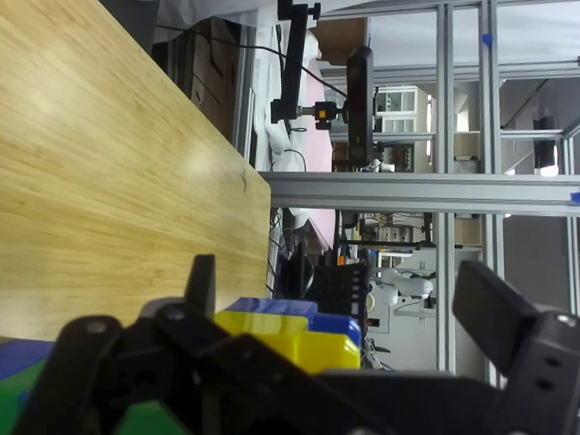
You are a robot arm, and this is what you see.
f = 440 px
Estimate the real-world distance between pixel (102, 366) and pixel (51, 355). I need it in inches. 0.5 inches
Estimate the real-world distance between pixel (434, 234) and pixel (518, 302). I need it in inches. 45.0 inches
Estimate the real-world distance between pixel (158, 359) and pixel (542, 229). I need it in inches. 167.8 inches
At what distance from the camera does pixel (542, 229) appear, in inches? 150.2 inches
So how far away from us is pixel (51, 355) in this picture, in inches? 3.7 inches
